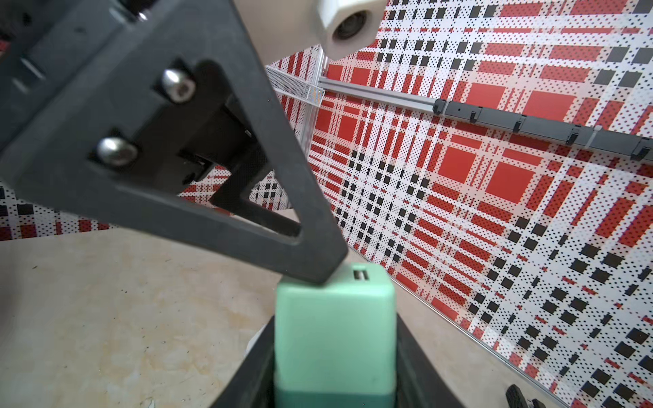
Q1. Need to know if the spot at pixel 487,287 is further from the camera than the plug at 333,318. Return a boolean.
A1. true

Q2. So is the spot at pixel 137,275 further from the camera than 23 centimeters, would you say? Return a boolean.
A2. true

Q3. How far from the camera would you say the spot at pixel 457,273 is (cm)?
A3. 60.4

